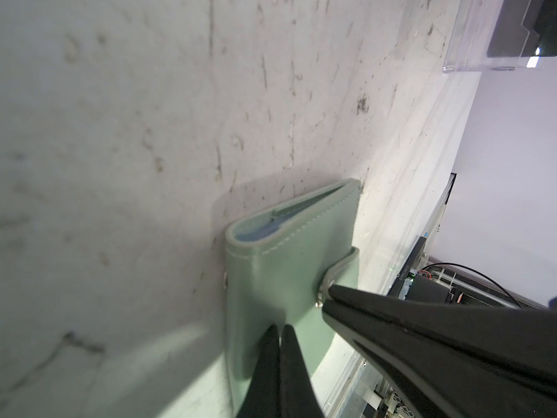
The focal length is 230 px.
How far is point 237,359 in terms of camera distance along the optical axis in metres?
0.08

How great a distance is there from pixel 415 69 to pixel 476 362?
0.433 ft

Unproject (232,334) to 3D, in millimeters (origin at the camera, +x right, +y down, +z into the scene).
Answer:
(-15, 37, 75)

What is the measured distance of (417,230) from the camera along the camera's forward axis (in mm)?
376

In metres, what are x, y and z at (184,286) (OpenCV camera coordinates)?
(-0.024, 0.019, 0.061)

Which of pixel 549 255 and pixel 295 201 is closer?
pixel 295 201

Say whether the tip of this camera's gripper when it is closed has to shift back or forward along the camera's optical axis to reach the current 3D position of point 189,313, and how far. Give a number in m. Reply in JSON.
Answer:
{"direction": "back", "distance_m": 0.031}

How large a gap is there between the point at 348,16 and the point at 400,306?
99mm

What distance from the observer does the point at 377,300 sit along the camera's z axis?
97 mm

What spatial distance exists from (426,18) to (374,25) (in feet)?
0.20

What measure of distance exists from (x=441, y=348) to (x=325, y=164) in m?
0.07

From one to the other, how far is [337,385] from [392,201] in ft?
0.70

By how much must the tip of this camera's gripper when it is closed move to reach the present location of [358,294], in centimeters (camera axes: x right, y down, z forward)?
(3.4, -1.4, 0.6)

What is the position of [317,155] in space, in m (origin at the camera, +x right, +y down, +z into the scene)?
(0.014, -0.018, 0.083)

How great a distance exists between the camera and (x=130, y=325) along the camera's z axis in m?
0.05

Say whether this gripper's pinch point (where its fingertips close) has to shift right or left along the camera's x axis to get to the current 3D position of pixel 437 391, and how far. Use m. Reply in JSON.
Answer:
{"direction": "right", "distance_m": 0.050}

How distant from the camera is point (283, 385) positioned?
0.214 feet

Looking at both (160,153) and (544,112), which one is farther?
(544,112)

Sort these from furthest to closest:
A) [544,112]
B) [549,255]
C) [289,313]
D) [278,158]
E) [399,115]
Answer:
[549,255] > [544,112] > [399,115] > [289,313] > [278,158]

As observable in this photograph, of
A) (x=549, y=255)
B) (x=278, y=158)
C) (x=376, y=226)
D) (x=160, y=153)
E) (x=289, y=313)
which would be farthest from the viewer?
(x=549, y=255)

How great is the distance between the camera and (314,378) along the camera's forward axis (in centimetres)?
18.9

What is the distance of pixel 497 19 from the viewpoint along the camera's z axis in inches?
7.68

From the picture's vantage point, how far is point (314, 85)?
7.3 centimetres

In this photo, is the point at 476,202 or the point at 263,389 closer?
the point at 263,389

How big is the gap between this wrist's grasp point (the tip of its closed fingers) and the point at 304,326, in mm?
18

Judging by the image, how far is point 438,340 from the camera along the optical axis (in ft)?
0.28

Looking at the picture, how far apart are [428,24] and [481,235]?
2.091ft
